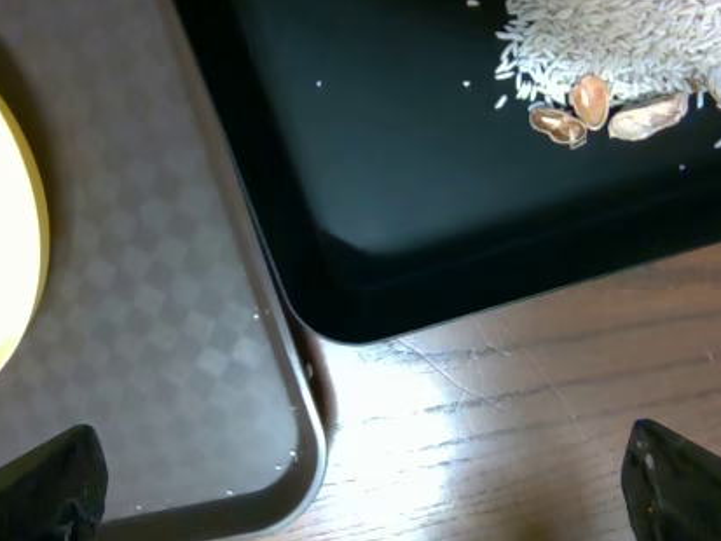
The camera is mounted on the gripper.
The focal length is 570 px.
Question: Find the depth of the spot at (11, 405).
Answer: 27.1 cm

Question: how far is the spot at (252, 391) from the spot at (189, 320) in real life
Answer: 4.3 cm

Question: How far off is the spot at (163, 54) from whoever took this picture?
Answer: 22.2 cm

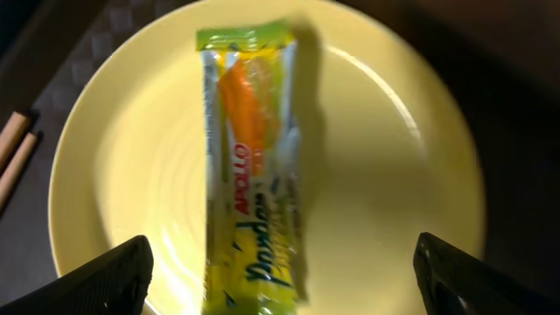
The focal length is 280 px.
Question: Find the depth of the spot at (451, 158).
Answer: 12.5 cm

Question: how far is the spot at (340, 288) from the spot at (557, 76) in real life
Answer: 14.8 cm

Question: How far off is the spot at (549, 204) from whoever took this picture?
Answer: 13.5 cm

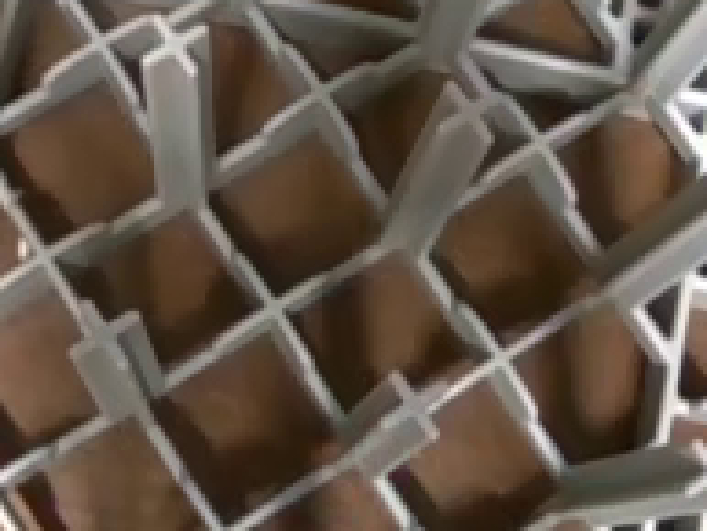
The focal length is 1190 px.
Question: Find the depth of the spot at (463, 470).
Answer: 28.9 cm

Question: how far is the spot at (686, 119) from the spot at (16, 166) in real life
Answer: 17.2 cm

Question: How far off is the spot at (64, 386) from whoever took this picture?
Answer: 28.6 cm

